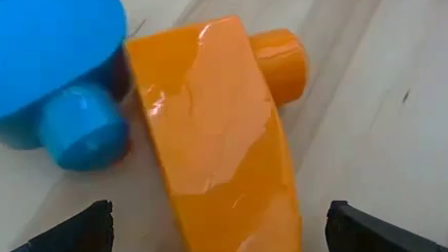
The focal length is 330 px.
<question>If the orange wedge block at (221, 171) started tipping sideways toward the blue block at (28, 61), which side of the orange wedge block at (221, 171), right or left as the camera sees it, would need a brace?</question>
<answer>left</answer>
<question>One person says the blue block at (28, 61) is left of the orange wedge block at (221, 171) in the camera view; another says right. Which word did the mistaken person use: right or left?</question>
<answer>right</answer>
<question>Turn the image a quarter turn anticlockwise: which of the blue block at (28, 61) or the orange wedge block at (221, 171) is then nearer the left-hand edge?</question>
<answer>the blue block</answer>
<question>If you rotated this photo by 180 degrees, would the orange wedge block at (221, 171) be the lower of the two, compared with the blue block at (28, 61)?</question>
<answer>no</answer>
